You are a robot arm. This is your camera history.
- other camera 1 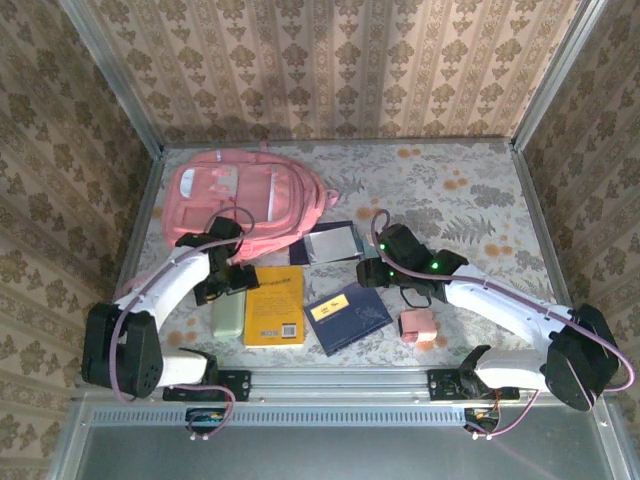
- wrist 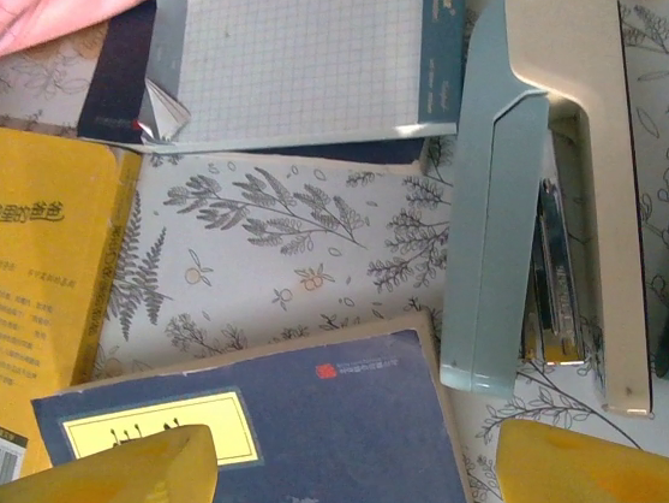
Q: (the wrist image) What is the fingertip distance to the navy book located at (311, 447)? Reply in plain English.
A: Measured from the fingertips, the navy book located at (311, 447) is 9.7 centimetres away.
